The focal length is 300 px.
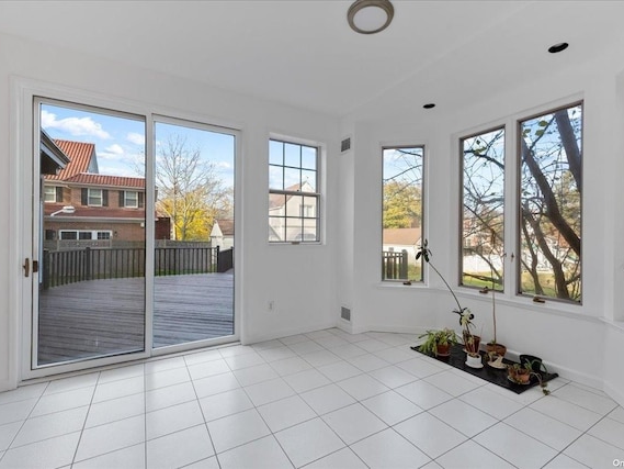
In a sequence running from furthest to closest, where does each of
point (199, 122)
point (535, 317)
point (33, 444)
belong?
point (199, 122)
point (535, 317)
point (33, 444)

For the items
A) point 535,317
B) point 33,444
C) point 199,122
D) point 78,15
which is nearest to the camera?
point 33,444

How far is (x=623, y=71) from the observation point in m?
2.18

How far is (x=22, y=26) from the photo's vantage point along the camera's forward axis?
239 centimetres

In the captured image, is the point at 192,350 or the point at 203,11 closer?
the point at 203,11

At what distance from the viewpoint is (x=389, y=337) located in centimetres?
365

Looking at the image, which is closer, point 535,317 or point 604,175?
point 604,175

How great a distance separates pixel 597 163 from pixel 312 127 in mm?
2869

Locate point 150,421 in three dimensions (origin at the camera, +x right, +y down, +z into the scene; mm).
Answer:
(-1074, 1250, 2083)

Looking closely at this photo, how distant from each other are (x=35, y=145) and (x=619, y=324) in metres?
4.85

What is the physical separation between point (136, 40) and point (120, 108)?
68cm

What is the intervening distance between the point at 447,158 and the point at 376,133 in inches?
37.1

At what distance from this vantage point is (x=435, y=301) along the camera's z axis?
147 inches

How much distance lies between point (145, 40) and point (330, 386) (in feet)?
10.4

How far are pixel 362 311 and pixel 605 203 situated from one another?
2592 mm

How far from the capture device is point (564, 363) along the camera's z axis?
256 cm

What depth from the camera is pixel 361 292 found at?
12.7ft

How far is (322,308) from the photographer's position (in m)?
4.00

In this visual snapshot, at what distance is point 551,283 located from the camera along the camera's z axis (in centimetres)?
280

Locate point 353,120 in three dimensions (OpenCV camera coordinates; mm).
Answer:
(531, -1430, 3801)

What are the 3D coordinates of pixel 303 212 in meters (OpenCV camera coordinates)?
(-0.11, -0.28, 3.97)

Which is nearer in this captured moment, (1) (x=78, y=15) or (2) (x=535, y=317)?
(1) (x=78, y=15)

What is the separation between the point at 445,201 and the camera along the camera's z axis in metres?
3.67
